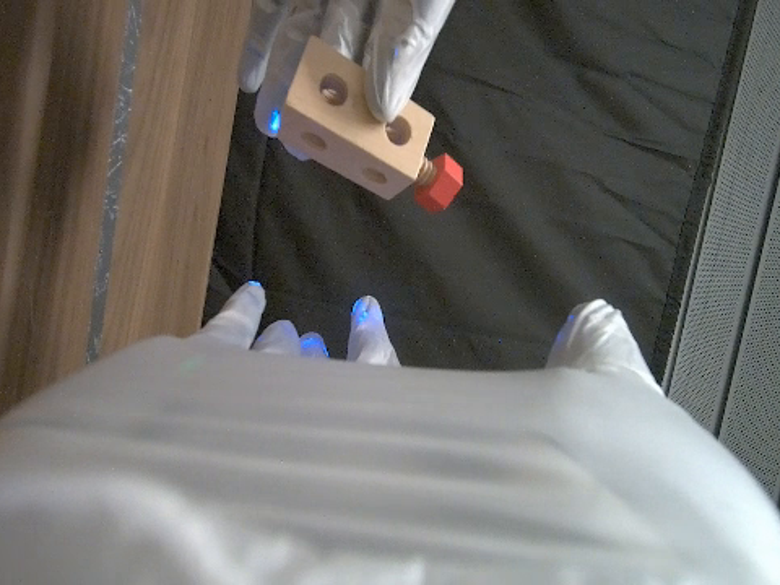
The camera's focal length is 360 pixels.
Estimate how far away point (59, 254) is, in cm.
24.4
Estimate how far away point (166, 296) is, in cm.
41.4
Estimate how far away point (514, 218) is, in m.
0.608
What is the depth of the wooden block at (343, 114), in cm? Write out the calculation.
True size ≈ 5.9 cm
Edges: (291, 86), (422, 157)
Size in pixels = √((422 − 291)² + (157 − 86)²) = 149 px
Distance = focal length × true size ÷ size in pixels = 360 × 5.9 ÷ 149 = 14.3 cm
